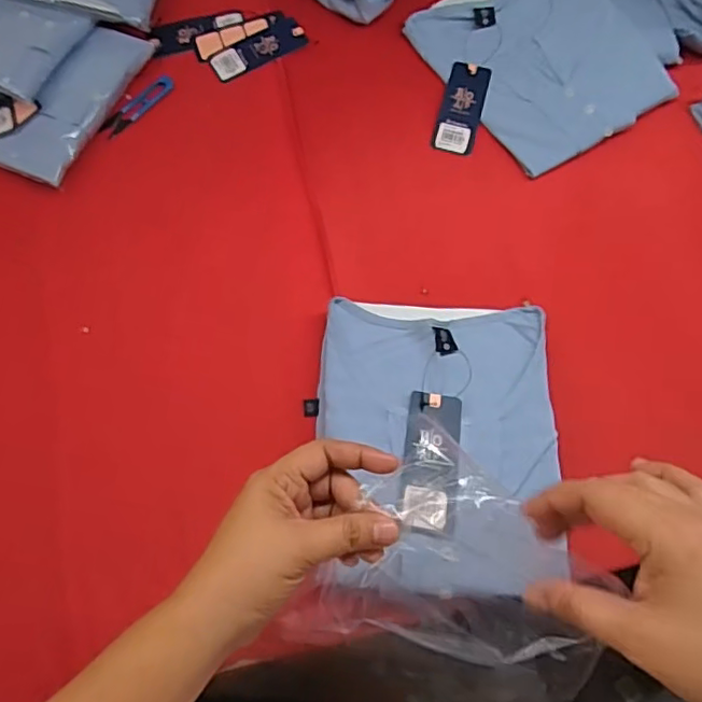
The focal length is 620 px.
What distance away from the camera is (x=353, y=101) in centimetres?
71.8

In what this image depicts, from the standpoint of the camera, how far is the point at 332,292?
0.640m

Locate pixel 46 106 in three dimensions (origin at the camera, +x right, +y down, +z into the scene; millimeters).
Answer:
(-332, -267, 644)

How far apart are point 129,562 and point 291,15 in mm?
644

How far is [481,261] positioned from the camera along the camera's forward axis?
2.232 ft

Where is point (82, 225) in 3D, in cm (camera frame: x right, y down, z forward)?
(-29.0, -13.5, 65.0)

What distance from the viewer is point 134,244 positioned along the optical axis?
648 mm

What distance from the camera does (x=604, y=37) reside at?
2.379ft

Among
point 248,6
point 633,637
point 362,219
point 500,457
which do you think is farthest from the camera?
point 248,6

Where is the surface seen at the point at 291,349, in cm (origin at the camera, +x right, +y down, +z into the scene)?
(-6.0, -0.2, 62.1)

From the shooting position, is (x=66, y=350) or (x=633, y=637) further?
(x=66, y=350)

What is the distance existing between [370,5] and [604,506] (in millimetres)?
641

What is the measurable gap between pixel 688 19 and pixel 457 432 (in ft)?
1.931

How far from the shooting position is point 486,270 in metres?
0.679

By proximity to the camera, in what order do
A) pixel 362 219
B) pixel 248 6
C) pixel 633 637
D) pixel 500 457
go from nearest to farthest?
1. pixel 633 637
2. pixel 500 457
3. pixel 362 219
4. pixel 248 6

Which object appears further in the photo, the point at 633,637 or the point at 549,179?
the point at 549,179

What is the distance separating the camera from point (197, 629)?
0.351 meters

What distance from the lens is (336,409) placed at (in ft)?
1.872

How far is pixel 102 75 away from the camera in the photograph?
0.664 metres

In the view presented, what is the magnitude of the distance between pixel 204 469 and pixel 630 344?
45.8 centimetres

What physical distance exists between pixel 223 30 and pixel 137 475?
1.750 feet

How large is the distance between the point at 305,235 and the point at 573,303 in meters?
0.295

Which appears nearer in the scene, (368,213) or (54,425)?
(54,425)
